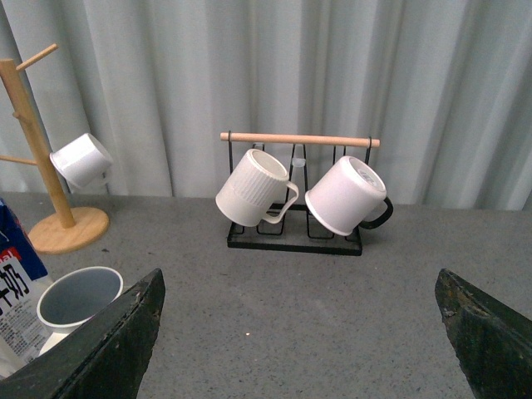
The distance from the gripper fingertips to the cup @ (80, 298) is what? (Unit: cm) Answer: 35.4 centimetres
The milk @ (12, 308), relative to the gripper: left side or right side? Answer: left
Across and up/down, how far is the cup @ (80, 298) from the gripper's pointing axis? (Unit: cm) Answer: 21.7 centimetres left, 20.6 centimetres down
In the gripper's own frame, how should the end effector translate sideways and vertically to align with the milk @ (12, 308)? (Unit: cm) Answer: 25.0 centimetres left, 17.3 centimetres down
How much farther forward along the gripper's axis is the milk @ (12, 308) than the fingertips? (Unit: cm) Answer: 14.3 centimetres
